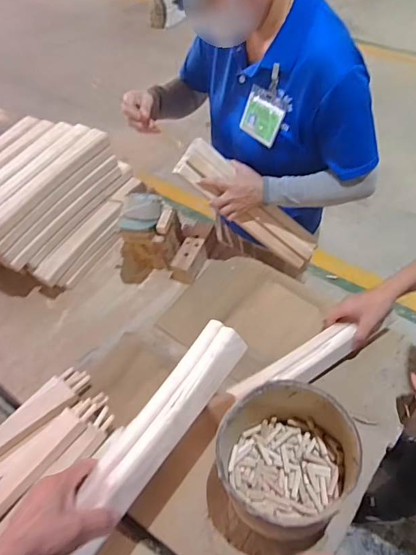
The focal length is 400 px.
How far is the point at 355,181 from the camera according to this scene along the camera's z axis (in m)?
0.822

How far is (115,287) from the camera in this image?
3.348 feet

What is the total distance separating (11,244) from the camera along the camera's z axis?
0.901 meters

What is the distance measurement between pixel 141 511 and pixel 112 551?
7.7 centimetres

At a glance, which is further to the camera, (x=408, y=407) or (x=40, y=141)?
(x=40, y=141)

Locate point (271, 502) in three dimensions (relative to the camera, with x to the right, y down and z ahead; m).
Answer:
(0.106, 0.375, 0.620)

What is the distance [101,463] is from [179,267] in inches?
20.27

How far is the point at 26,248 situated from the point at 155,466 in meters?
0.615

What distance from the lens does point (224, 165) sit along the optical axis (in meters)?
0.856

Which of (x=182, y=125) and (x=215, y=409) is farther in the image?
(x=182, y=125)

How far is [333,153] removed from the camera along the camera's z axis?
0.790 meters

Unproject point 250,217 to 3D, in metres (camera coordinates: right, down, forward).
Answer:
(0.097, -0.129, 0.906)

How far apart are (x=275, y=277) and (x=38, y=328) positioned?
567mm

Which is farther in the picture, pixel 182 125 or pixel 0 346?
pixel 182 125

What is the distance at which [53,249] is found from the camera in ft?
3.235

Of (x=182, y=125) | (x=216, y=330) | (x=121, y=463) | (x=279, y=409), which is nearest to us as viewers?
(x=121, y=463)

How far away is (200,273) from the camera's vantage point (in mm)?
1007

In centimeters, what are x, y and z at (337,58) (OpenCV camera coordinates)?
(22.1, -36.6, 70.7)

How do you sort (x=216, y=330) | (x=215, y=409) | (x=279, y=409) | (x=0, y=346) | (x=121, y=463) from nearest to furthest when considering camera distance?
(x=121, y=463), (x=216, y=330), (x=279, y=409), (x=215, y=409), (x=0, y=346)

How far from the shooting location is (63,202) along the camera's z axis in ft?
3.250

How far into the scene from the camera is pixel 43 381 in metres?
0.868

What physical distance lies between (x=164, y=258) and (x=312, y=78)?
491 mm

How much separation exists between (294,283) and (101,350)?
0.477 m
